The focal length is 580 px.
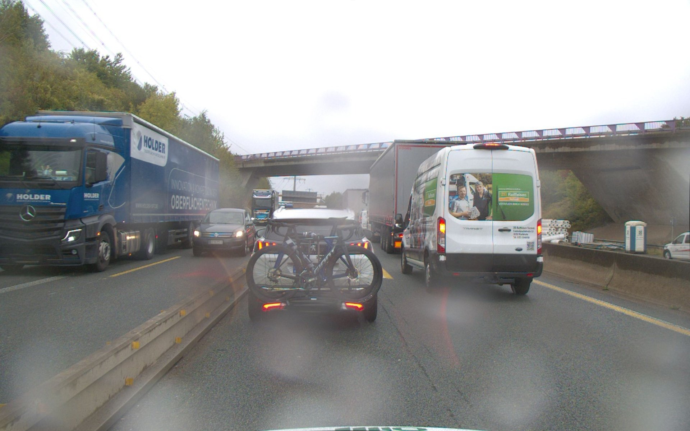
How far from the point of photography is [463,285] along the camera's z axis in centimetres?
1033

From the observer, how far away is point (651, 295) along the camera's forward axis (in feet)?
36.1

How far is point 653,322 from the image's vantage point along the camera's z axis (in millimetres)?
8572

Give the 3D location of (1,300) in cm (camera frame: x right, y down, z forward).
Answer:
(-589, 141, 977)

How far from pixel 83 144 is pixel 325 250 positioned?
991 centimetres

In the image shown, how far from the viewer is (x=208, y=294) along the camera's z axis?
733 centimetres

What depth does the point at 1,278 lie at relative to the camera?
504 inches

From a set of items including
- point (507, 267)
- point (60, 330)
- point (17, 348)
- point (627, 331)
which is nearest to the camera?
point (17, 348)

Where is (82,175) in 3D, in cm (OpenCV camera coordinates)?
(-755, -97, 1632)

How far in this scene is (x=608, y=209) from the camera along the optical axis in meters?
61.7

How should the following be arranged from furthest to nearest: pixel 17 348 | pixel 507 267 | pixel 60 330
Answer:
pixel 507 267 > pixel 60 330 > pixel 17 348

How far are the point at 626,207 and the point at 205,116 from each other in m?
43.9

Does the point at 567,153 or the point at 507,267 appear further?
the point at 567,153

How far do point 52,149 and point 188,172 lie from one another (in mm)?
8303

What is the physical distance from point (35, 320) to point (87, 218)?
667 cm

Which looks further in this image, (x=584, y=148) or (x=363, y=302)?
(x=584, y=148)

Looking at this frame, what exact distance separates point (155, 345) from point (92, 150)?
35.0 feet

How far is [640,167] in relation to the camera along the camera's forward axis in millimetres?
55312

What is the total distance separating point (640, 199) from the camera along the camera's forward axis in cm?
5479

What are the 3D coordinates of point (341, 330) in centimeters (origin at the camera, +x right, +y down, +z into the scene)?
(-10, 132, 683)

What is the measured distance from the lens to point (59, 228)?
46.4ft

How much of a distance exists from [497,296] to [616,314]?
222cm

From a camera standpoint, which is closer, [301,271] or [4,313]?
[301,271]
